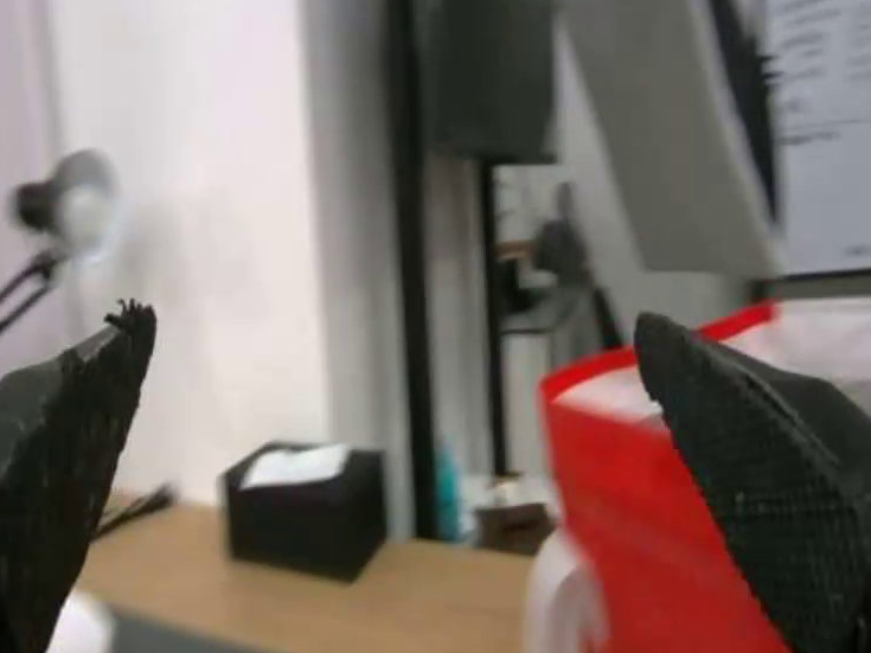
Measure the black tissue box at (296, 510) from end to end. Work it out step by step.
Actual size ≈ 21.9 cm
Edge pixels: (223, 507), (385, 514)
Size in the image = √((385 − 223)² + (514 − 507)²) = 162 px
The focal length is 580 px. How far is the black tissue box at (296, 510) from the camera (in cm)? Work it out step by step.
Distance from the camera = focal length × actual size ÷ size in the image = 580 × 21.9 ÷ 162 = 78.4 cm
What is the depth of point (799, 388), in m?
0.090
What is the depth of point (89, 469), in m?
0.098
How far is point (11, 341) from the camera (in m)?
1.058
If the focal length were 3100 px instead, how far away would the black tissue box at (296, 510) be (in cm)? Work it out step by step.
Distance from the camera = focal length × actual size ÷ size in the image = 3100 × 21.9 ÷ 162 = 419.1 cm
